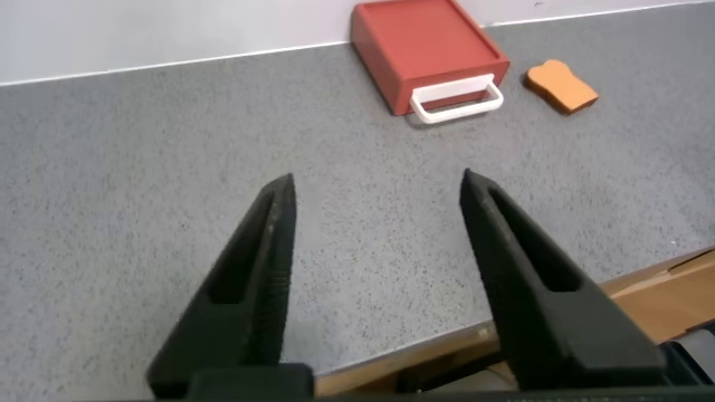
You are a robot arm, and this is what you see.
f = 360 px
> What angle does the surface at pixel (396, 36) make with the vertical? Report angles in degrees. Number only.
88
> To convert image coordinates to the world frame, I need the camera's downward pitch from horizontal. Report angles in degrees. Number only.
57
